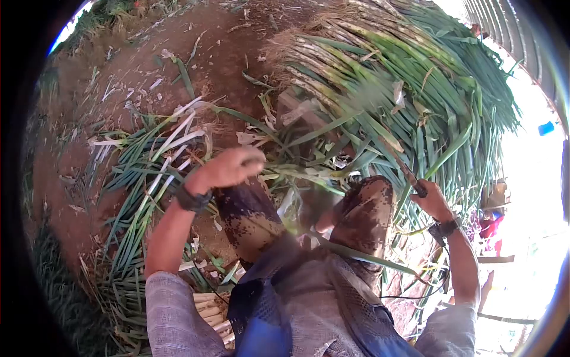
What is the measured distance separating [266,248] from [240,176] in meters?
0.184

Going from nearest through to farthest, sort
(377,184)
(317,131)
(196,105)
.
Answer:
(377,184) < (317,131) < (196,105)

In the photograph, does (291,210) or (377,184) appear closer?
(377,184)

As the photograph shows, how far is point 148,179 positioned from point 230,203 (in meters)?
0.724

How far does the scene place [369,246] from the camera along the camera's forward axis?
437 mm

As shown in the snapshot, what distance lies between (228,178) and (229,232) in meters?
0.138

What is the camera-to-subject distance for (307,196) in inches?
35.06

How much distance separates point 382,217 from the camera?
43.3 cm

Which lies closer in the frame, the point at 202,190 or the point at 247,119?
the point at 202,190

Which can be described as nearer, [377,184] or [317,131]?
[377,184]

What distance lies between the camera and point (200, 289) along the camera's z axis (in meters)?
0.657

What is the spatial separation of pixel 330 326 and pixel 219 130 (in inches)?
36.19

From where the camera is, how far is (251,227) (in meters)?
0.380

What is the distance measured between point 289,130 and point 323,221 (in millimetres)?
475

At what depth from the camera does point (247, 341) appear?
15.1 cm

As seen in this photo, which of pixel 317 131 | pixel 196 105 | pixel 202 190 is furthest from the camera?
pixel 196 105

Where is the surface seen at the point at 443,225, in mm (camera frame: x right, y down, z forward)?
(358, 106, 332)

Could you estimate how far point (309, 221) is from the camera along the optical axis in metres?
0.864

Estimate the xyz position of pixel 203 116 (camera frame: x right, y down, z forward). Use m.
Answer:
(-0.496, -0.344, 0.829)

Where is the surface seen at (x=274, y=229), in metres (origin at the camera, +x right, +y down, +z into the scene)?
(-0.056, 0.115, 0.427)

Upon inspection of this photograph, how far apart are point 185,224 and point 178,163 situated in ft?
2.062

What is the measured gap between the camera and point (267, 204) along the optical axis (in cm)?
40.8

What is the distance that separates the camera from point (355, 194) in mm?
484
